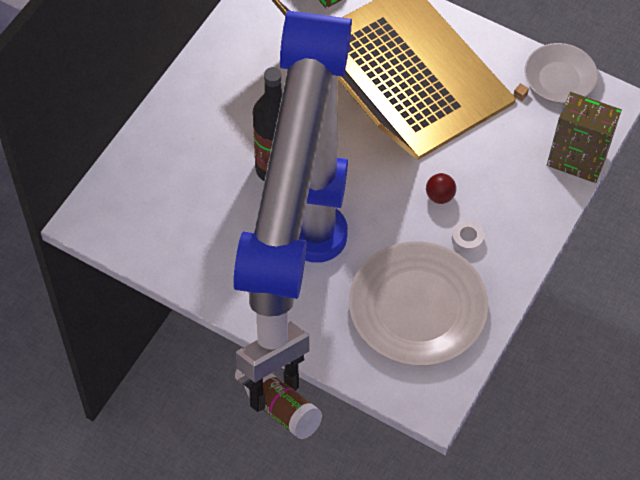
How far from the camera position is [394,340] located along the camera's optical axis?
8.904 ft

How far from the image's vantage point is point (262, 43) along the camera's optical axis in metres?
3.05

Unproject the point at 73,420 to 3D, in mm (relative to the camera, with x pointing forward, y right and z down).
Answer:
(3584, -581, 425)

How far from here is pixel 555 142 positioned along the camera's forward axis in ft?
9.30

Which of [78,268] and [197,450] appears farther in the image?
[197,450]

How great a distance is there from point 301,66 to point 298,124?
0.08m

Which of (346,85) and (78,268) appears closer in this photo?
(346,85)

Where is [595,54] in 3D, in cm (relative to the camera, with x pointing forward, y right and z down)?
(413.2, 74.8, -50.4)

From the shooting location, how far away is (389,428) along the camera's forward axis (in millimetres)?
3583

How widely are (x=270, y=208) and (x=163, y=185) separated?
71.2 centimetres

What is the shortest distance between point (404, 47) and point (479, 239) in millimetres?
461

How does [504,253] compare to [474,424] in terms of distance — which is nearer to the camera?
[504,253]

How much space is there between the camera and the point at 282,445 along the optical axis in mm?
3558

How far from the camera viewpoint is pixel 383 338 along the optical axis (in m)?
2.71

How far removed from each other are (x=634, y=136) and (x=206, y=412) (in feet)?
4.43

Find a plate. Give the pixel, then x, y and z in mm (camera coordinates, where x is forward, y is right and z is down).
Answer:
(418,303), at (2756, 178, 115)

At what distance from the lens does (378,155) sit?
2.92 m

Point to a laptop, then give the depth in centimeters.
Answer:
[417,75], 299.6 centimeters

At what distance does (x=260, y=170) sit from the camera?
9.389 ft
